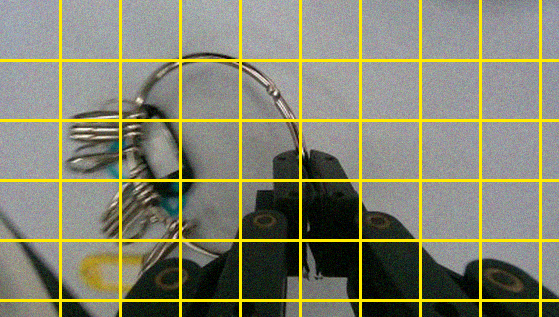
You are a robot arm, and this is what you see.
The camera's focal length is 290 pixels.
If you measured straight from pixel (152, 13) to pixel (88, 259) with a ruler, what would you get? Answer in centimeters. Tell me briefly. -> Somewhere around 13.3 cm.
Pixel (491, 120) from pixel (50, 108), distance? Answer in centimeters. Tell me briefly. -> Looks like 21.1 cm.
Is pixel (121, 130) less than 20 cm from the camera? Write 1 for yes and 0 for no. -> 1
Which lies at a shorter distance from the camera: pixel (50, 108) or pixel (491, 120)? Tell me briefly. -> Closer: pixel (491, 120)
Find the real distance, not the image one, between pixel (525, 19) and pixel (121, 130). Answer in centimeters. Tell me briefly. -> ~17.9 cm
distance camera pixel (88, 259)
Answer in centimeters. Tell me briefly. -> I'd estimate 15.6 cm.
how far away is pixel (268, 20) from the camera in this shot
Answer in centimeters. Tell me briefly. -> I'd estimate 12.7 cm.
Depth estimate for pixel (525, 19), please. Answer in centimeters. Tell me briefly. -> Roughly 11.6 cm from the viewpoint.
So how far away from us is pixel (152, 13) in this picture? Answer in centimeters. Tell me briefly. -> Estimated at 13.2 cm.
